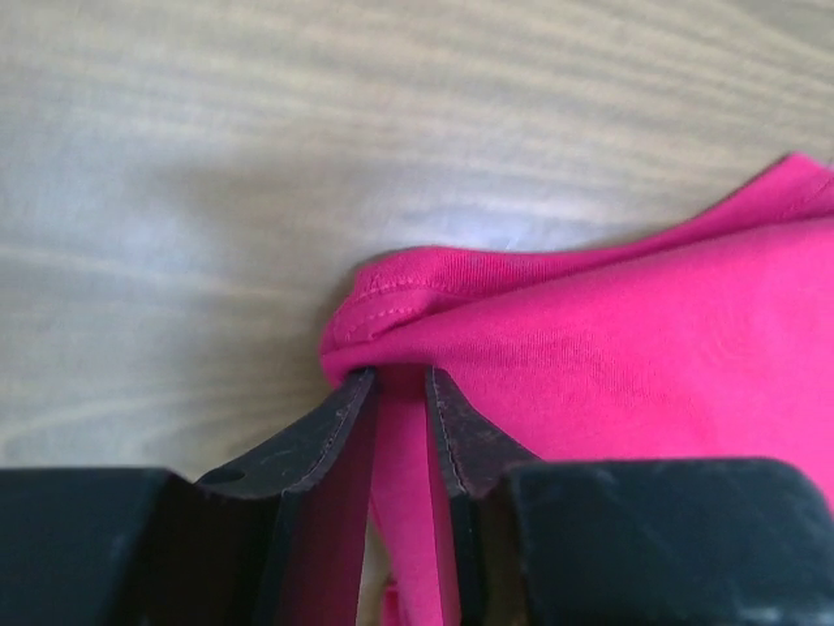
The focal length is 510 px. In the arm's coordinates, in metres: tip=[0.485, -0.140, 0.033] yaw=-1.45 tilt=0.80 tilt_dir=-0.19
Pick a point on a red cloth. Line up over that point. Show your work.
Red cloth: at (682, 342)
Spot straight below the gripper: (397, 373)
Error right in the picture ~ 0.104 m
Error up in the picture ~ 0.003 m
Picture right, in the arm's axes = (cos(yaw), sin(yaw)) = (cos(-1.45), sin(-1.45)) = (0.121, -0.993)
Picture up, in the arm's axes = (-sin(yaw), cos(yaw)) = (0.993, 0.121)
Move = error right * picture right + error up * picture up = 0.104 * (0.121, -0.993) + 0.003 * (0.993, 0.121) = (0.016, -0.103) m
New position = tip + move = (0.485, -0.140) + (0.016, -0.103) = (0.501, -0.243) m
Distance to move = sqrt(0.016**2 + (-0.103)**2) = 0.104 m
Lined up already (within 0.02 m)? 0.104 >= 0.02, so no
